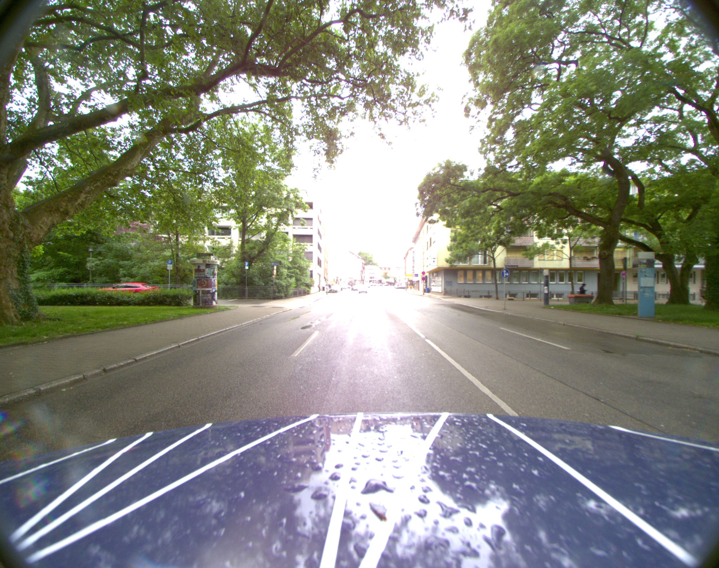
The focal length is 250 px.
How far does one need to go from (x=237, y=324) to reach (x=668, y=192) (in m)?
25.7

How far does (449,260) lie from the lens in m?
29.5

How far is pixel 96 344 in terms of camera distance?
6.74 metres

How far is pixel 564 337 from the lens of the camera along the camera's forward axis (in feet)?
27.3

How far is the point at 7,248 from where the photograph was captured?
22.6 ft

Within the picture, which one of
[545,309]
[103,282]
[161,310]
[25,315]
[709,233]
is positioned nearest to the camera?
[25,315]

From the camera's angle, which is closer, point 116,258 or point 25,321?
point 25,321

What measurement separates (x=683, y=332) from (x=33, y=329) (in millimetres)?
19977

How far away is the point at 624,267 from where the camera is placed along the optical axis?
1732 cm

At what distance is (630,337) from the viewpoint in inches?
312

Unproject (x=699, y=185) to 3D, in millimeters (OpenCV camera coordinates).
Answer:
(15907, -4749, 11877)

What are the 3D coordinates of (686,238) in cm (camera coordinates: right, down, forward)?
(1343, -201, 1041)

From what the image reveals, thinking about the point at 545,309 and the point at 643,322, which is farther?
the point at 545,309

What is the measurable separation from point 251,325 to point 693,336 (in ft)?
50.2

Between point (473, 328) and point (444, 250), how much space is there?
2569 centimetres

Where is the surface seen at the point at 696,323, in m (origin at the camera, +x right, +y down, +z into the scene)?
(11.94, 1.29, 8.98)

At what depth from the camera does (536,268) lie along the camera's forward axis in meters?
33.9

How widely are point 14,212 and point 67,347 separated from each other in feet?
15.8

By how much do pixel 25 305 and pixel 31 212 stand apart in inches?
109

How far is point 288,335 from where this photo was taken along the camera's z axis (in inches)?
335

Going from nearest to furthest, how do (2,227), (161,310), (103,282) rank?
(2,227) < (161,310) < (103,282)

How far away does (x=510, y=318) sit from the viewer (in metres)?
12.9

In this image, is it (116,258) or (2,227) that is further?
(116,258)
